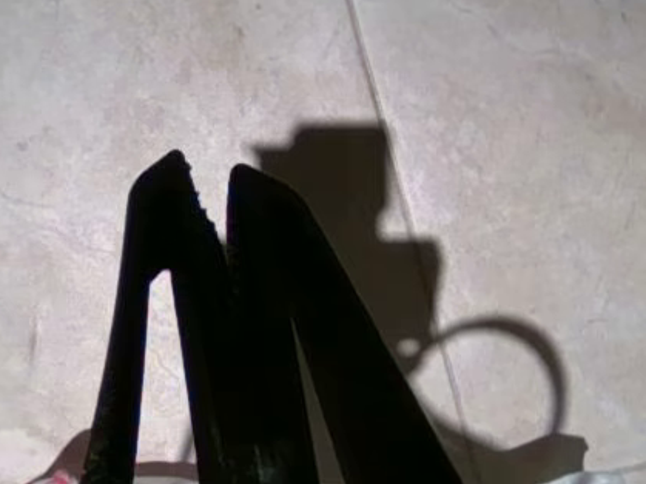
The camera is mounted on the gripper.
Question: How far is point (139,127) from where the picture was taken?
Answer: I'd say 22.6in.

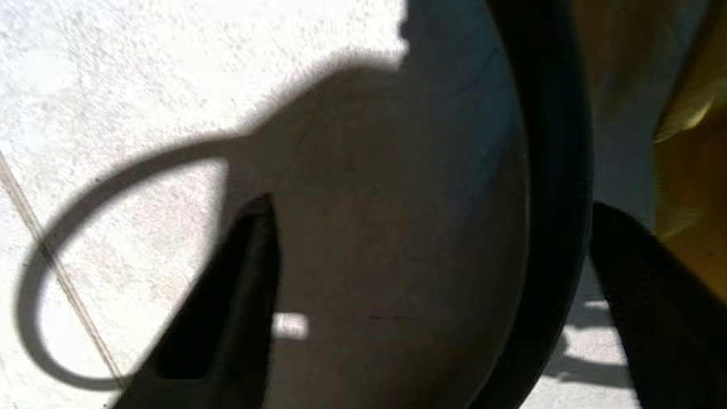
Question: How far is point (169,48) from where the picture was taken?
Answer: I'd say 4.5in.

